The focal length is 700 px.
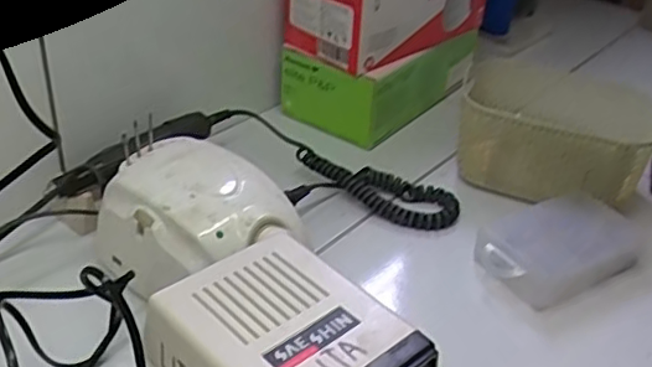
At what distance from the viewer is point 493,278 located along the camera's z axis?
1.708ft

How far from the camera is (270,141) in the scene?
2.147ft

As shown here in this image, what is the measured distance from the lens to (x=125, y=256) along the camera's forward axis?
48.0cm

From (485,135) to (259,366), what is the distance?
0.347 metres

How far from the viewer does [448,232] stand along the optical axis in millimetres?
570

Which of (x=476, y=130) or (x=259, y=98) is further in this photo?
(x=259, y=98)

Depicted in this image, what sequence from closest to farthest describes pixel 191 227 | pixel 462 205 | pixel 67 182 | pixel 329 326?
pixel 329 326, pixel 191 227, pixel 67 182, pixel 462 205

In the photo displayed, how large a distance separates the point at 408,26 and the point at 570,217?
0.237 meters

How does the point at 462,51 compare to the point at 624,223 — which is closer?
the point at 624,223

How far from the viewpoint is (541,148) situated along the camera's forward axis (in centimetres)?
58.2

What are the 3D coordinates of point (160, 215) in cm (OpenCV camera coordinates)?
(-10.8, 2.1, 45.6)

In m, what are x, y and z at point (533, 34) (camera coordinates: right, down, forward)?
(0.277, -0.199, 0.929)

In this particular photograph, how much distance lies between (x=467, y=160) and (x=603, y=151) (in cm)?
12.0

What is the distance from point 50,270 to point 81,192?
6.5 centimetres

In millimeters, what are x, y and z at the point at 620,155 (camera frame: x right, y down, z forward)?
(236, -22, 560)

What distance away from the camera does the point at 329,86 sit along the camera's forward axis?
671mm

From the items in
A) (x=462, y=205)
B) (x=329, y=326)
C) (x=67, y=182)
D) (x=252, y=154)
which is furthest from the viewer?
(x=252, y=154)

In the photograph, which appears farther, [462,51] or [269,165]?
[462,51]

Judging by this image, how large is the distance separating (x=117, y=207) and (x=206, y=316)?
15.3cm

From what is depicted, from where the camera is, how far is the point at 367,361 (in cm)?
34.2

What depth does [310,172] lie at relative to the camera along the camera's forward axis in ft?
2.025

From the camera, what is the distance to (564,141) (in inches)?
22.29
